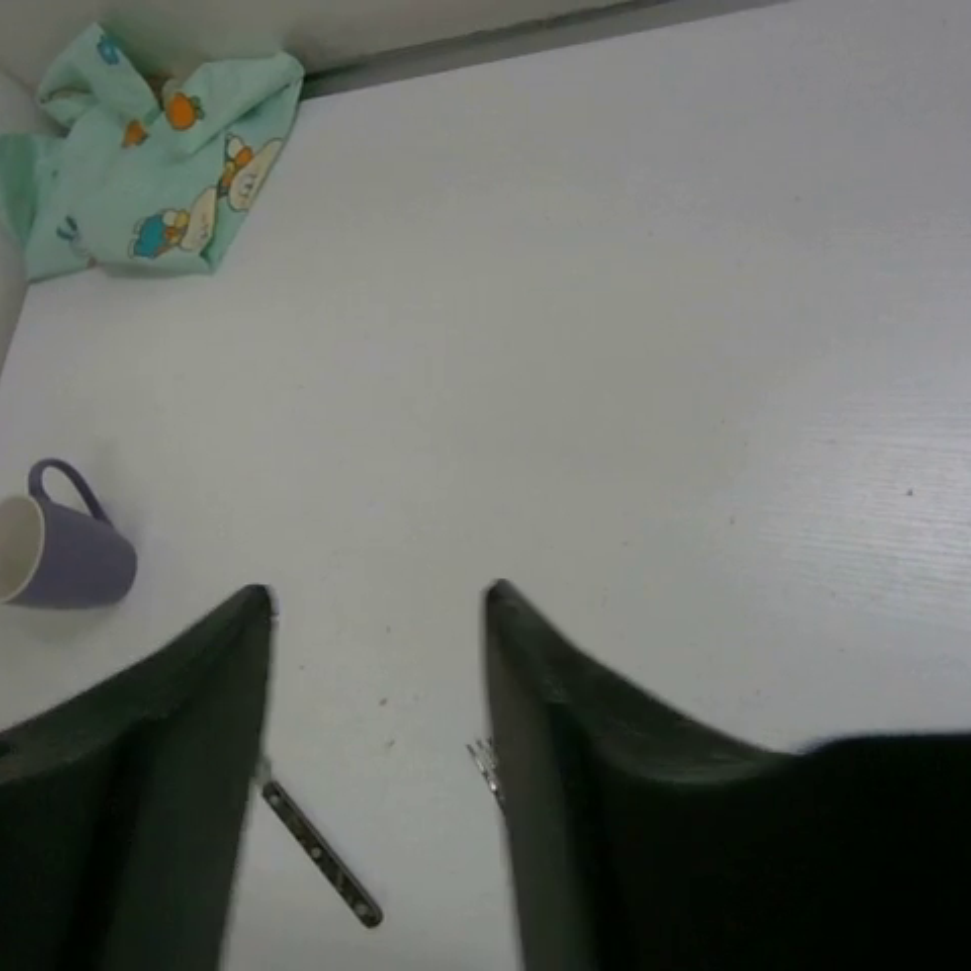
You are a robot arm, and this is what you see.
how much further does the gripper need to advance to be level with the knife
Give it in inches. Roughly 4.1 inches.
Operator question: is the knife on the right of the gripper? No.
